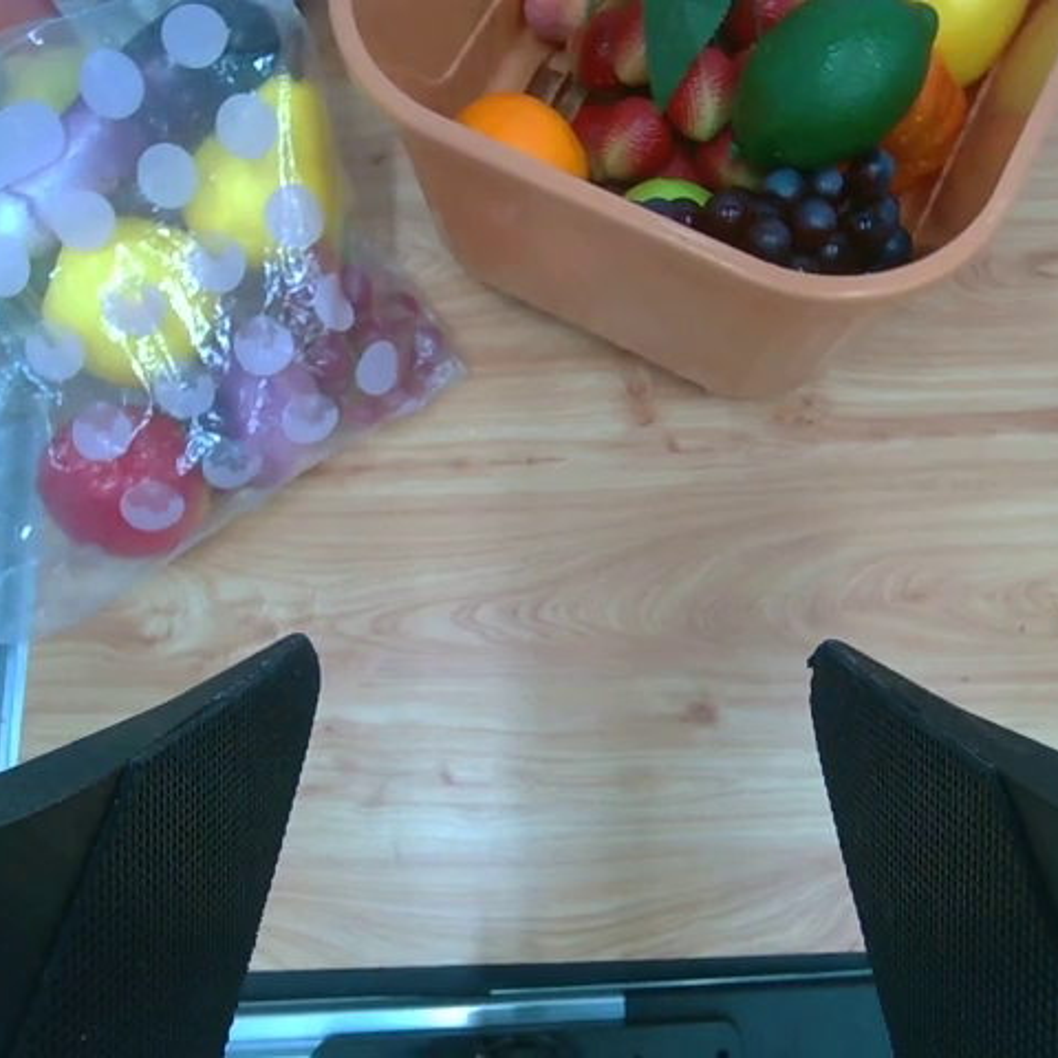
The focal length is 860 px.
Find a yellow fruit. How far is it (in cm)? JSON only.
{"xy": [126, 296], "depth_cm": 36.8}
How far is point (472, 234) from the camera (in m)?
0.403
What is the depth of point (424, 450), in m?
0.464
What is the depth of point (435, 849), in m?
0.423
